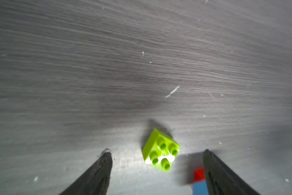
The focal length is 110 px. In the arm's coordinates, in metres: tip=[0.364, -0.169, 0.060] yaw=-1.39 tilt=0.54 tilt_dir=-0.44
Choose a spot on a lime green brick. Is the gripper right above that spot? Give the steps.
Lime green brick: pixel (160, 150)
Where the gripper would land: (147, 144)
Offset right in the picture ≈ 0.011 m
Offset up in the picture ≈ -0.004 m
Picture right, in the arm's axes = (cos(yaw), sin(yaw)) = (cos(-1.39), sin(-1.39)) = (0.180, -0.984)
Picture up, in the arm's axes = (-sin(yaw), cos(yaw)) = (0.984, 0.180)
Move = offset right × picture right + offset up × picture up = 0.011 × (0.180, -0.984) + (-0.004) × (0.984, 0.180) = (-0.002, -0.012) m
Goal = tip + move = (0.364, -0.169) + (-0.002, -0.012) = (0.362, -0.181) m
Length of the move = √((-0.002)² + (-0.012)²) = 0.012 m
Lined up (within 0.02 m)? 0.012 < 0.02, so yes
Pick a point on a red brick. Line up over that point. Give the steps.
Red brick: pixel (198, 174)
Where the gripper would land: (147, 144)
Offset right in the picture ≈ 0.076 m
Offset up in the picture ≈ -0.055 m
Picture right, in the arm's axes = (cos(yaw), sin(yaw)) = (cos(-1.39), sin(-1.39)) = (0.180, -0.984)
Picture up, in the arm's axes = (-sin(yaw), cos(yaw)) = (0.984, 0.180)
Move = offset right × picture right + offset up × picture up = 0.076 × (0.180, -0.984) + (-0.055) × (0.984, 0.180) = (-0.040, -0.085) m
Goal = tip + move = (0.364, -0.169) + (-0.040, -0.085) = (0.324, -0.254) m
Length of the move = √((-0.040)² + (-0.085)²) = 0.094 m
Lined up before moving (within 0.02 m)? 0.094 ≥ 0.02, so no
